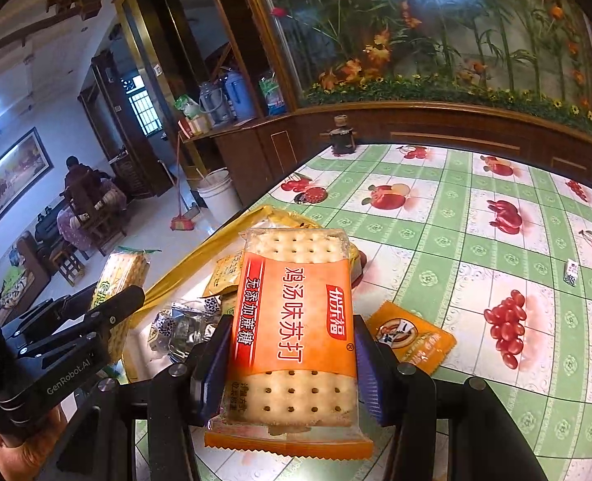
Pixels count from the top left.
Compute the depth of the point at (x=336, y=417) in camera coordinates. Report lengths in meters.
Its depth is about 0.080 meters.

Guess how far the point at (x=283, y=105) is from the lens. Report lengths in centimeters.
Around 137.3 centimeters.

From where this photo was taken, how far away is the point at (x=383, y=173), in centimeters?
I'd estimate 47.3 centimeters.

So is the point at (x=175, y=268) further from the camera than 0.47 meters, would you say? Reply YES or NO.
NO

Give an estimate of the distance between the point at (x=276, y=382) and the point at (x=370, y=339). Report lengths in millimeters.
About 42 millimeters.

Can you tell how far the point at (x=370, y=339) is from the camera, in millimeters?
I'd estimate 95 millimeters.

